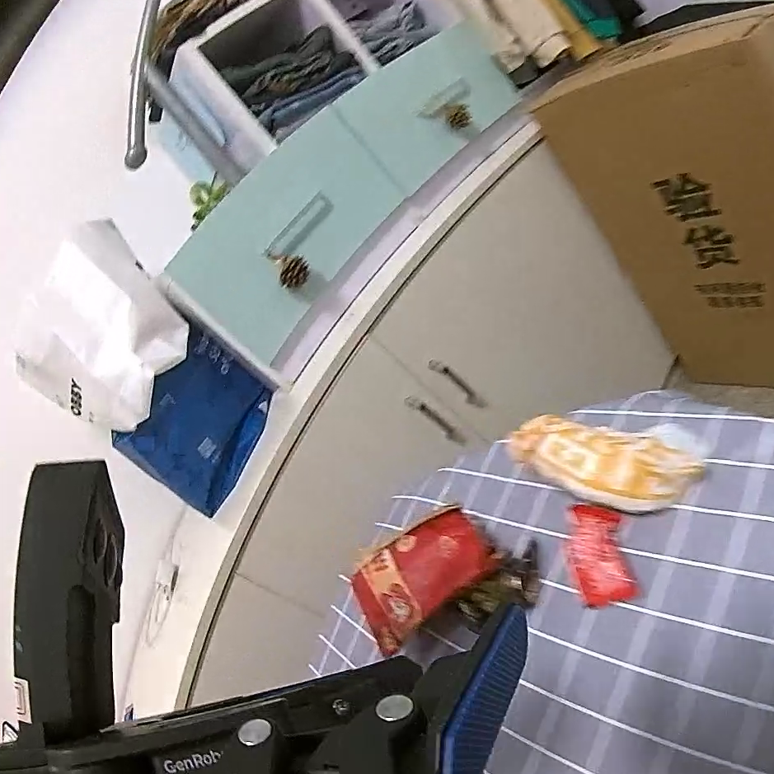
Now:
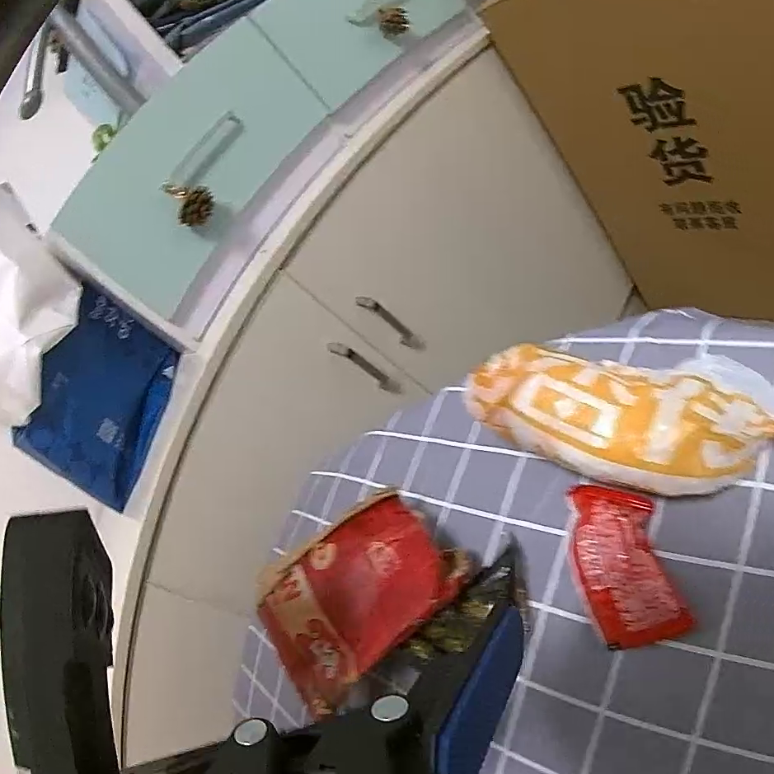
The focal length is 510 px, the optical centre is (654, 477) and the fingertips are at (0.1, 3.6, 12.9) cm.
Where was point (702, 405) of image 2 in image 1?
[648, 454]
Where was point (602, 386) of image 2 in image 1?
[591, 442]
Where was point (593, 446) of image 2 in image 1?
[583, 479]
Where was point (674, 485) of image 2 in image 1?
[630, 504]
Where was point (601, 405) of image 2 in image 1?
[588, 453]
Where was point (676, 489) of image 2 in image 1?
[631, 507]
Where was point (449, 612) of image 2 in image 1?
[489, 582]
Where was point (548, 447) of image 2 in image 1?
[559, 480]
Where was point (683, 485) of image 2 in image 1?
[635, 504]
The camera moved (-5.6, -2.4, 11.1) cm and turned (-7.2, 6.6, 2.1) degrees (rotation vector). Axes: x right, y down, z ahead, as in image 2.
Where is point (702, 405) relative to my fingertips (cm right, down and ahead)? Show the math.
Same point in image 1: (648, 454)
Lens distortion: small
Without the rotation = (648, 454) rotated by (7.2, -6.6, -2.1) degrees = (586, 390)
Disparity in x = 586 - 702 = -116 px
Pixels from centre = 586 - 654 = -68 px
Depth = (focal length * move right - pixels from centre * move ahead) / disparity = (510 * (-5.6) - (-68) * 11.1) / (-116) = (-2856 - (-754.8)) / (-116) = -2101.2 / (-116) = 18.1 cm
Right of the camera = (x - centre x) * depth / focal length = (702 - 654) * 18.1 / 510 = 1.7 cm
Down from the camera = (y - centre y) * depth / focal length = (405 - 477) * 18.1 / 510 = -2.6 cm
Offset = (right, down, depth) - fingertips = (1.7, -2.6, 18.1) - (0.1, 3.6, 12.9) = (1.6, -6.2, 5.2) cm
If I closed now, would that point be between the fingertips? no
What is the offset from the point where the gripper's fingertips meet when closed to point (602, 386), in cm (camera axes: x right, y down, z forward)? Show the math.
Same point in image 1: (591, 442)
Lens distortion: small
Without the rotation = (591, 442) rotated by (7.2, -6.6, -2.1) degrees = (526, 379)
Disparity in x = 526 - 602 = -76 px
Pixels from centre = 526 - 654 = -128 px
Depth = (focal length * move right - pixels from centre * move ahead) / disparity = (510 * (-5.6) - (-128) * 11.1) / (-76) = (-2856 - (-1420.8)) / (-76) = -1435.2 / (-76) = 18.9 cm
Right of the camera = (x - centre x) * depth / focal length = (602 - 654) * 18.9 / 510 = -1.9 cm
Down from the camera = (y - centre y) * depth / focal length = (386 - 477) * 18.9 / 510 = -3.4 cm
Offset = (right, down, depth) - fingertips = (-1.9, -3.4, 18.9) - (0.1, 3.6, 12.9) = (-2.0, -7.0, 6.0) cm
If I closed now, would that point be between the fingertips? no
